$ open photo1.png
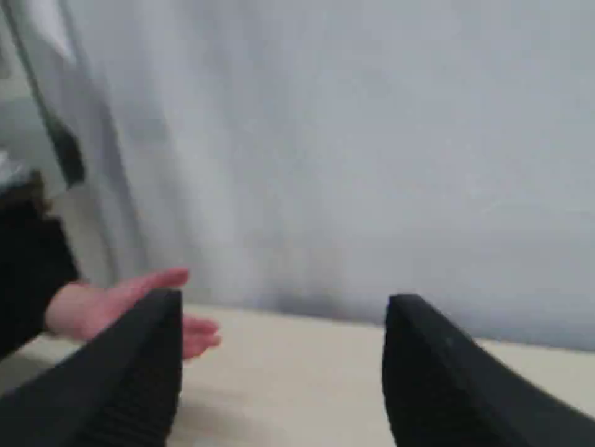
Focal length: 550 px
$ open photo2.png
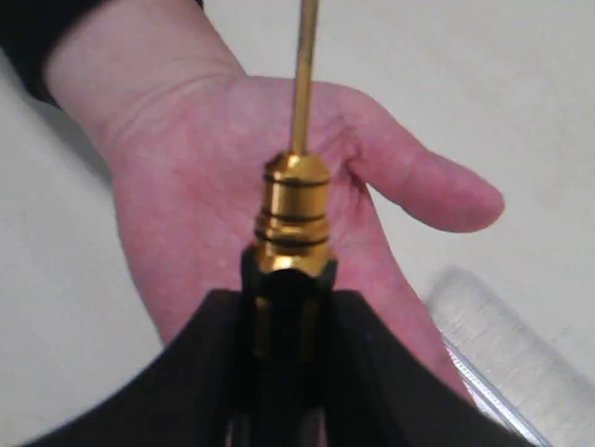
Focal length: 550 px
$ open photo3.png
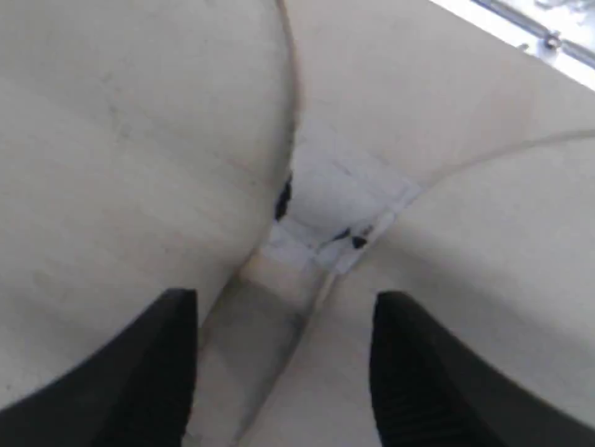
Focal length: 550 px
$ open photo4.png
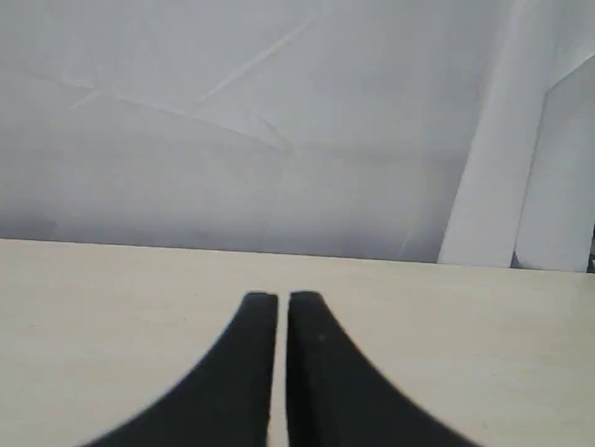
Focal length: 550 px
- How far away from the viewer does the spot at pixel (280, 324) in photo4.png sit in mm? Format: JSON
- {"estimate_mm": 109}
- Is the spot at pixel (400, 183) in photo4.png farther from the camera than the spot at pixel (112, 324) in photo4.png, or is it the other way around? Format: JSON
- {"estimate": "spot at pixel (400, 183) in photo4.png"}
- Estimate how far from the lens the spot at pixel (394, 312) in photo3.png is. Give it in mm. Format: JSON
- {"estimate_mm": 106}
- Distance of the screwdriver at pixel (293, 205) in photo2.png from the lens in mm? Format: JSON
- {"estimate_mm": 100}
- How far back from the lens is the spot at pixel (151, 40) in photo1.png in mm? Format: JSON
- {"estimate_mm": 838}
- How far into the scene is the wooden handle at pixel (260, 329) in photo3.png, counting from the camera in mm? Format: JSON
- {"estimate_mm": 149}
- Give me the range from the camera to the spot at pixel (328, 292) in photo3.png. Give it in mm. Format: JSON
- {"estimate_mm": 147}
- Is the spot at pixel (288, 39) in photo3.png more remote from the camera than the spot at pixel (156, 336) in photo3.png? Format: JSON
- {"estimate": true}
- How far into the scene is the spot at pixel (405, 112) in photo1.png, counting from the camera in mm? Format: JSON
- {"estimate_mm": 705}
